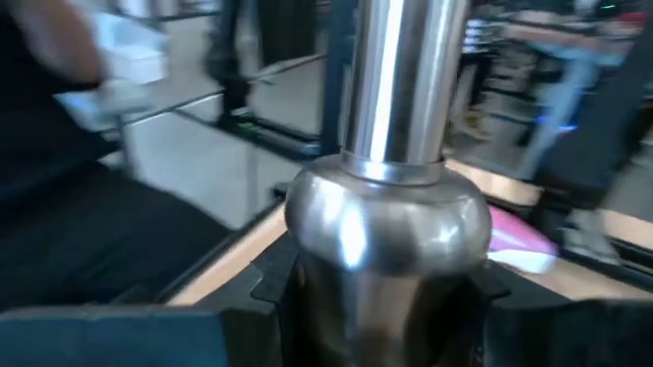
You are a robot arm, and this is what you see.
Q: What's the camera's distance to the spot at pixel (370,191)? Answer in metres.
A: 0.064 metres.
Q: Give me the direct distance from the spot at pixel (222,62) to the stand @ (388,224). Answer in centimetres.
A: 51.5 centimetres.
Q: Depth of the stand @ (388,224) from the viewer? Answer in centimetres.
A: 6.1 centimetres.
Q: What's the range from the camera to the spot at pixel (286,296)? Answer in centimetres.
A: 6.3 centimetres.
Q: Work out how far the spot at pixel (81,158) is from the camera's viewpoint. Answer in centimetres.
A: 48.0 centimetres.
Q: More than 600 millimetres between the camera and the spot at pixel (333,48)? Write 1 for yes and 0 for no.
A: 0
